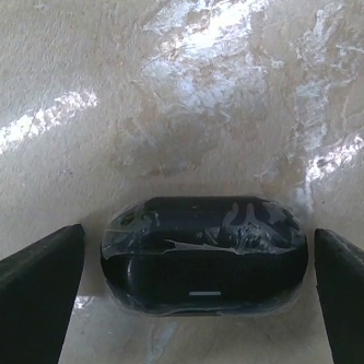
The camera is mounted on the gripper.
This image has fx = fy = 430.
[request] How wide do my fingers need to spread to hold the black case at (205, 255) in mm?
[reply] 37 mm
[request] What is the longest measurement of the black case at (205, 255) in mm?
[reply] 64 mm
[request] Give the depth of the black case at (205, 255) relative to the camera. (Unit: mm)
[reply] 128 mm
